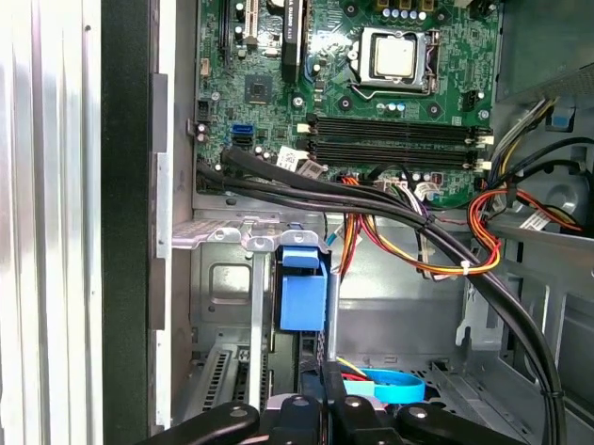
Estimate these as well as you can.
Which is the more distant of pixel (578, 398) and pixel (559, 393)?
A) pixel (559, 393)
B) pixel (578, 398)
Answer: B
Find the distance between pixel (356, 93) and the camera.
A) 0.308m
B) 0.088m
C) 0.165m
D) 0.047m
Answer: A
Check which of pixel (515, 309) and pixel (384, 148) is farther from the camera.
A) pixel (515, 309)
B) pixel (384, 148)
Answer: B
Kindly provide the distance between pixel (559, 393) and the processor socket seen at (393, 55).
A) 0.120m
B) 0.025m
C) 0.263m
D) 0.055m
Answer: C
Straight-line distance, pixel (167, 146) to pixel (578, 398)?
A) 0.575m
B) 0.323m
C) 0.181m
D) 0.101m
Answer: B
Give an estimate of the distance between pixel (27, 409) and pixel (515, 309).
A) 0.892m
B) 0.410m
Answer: B
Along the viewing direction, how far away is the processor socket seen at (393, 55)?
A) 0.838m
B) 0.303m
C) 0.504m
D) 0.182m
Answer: B
